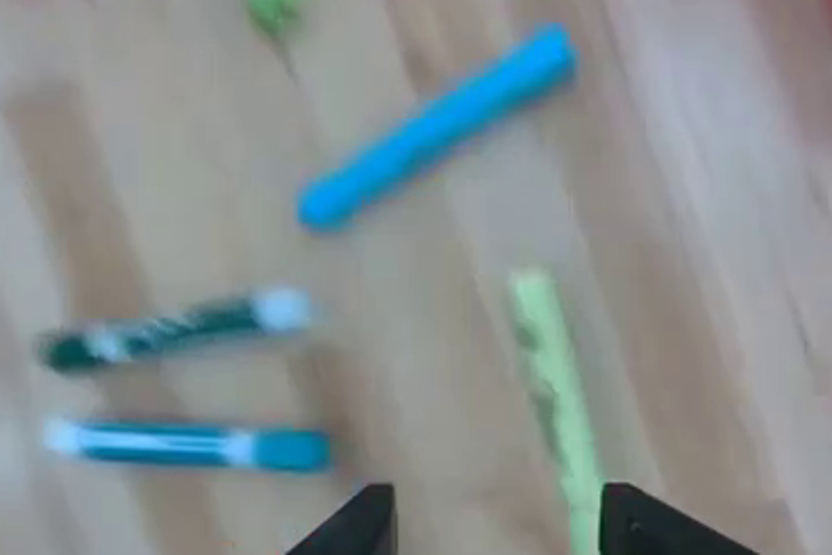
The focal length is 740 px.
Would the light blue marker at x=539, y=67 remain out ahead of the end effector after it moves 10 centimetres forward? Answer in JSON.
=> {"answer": true}
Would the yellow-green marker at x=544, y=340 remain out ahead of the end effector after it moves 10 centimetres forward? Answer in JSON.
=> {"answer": true}
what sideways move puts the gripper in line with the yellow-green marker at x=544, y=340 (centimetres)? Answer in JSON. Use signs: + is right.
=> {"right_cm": 3.4}
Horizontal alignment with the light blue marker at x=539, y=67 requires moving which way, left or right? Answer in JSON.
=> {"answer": "right"}
